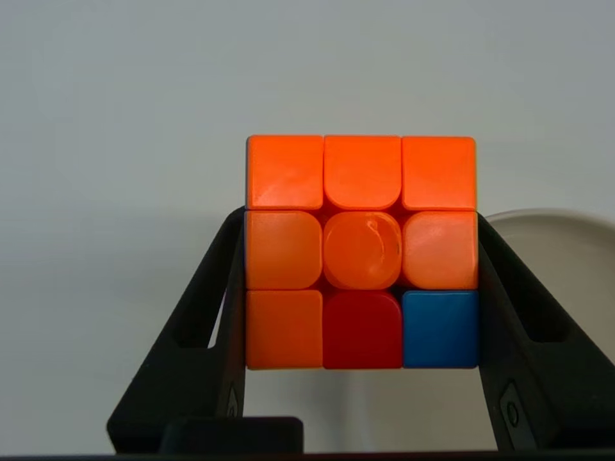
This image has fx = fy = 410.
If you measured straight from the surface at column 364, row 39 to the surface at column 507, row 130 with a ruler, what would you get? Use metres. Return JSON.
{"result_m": 0.108}
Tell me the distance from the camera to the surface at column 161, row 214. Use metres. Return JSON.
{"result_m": 0.264}
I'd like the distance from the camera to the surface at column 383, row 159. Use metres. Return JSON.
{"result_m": 0.106}
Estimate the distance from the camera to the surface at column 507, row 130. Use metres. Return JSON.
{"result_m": 0.255}
